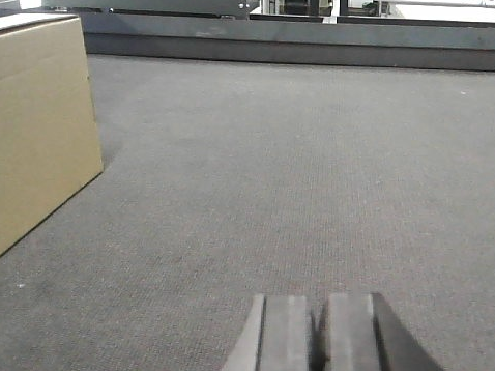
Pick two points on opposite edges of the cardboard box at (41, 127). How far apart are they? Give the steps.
Real span ~ 17.7 cm
Endpoints: (41, 15), (41, 221)
Span in the image = 221 - 15 = 206 px
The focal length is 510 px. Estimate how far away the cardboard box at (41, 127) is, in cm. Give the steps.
Depth = focal length * real span / span in the image = 510 * 17.7 / 206 = 43.8 cm
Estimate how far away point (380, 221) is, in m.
0.458
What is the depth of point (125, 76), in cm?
91.9
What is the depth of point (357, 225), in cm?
45.1
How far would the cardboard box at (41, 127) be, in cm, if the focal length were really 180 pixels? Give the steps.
Depth = focal length * real span / span in the image = 180 * 17.7 / 206 = 15.5 cm
